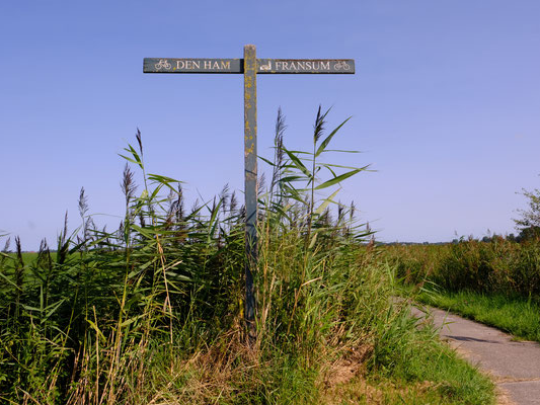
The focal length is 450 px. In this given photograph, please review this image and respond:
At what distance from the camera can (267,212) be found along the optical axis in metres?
4.26

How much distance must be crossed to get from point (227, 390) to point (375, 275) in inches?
84.1

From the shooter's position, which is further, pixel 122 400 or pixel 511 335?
pixel 511 335

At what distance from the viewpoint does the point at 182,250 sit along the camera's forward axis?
434cm

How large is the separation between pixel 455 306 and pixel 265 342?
5.85 meters

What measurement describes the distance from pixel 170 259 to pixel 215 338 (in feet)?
2.75

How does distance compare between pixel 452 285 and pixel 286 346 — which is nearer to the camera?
pixel 286 346

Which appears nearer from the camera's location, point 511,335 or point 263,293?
point 263,293

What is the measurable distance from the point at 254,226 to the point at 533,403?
2.94 metres

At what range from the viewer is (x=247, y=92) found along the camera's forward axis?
4.43 m

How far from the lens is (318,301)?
3901 mm

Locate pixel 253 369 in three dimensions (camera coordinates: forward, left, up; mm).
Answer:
(3601, 128, -1328)

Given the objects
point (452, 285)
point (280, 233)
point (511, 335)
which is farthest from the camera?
point (452, 285)

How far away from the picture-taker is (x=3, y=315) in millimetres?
4002

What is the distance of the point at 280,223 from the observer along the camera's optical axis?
429cm

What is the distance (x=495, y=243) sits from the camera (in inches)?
368

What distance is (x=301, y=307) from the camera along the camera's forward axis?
3.87 m

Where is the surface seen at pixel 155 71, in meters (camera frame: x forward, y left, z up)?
(4.58, 1.15, 1.32)

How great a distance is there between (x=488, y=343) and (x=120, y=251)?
15.9ft

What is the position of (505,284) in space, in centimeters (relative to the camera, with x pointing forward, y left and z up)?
(844, -446, -155)

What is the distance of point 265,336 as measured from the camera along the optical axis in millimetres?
3856

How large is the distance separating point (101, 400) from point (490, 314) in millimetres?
6318

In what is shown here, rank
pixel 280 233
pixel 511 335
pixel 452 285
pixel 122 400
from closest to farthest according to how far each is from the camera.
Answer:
pixel 122 400, pixel 280 233, pixel 511 335, pixel 452 285
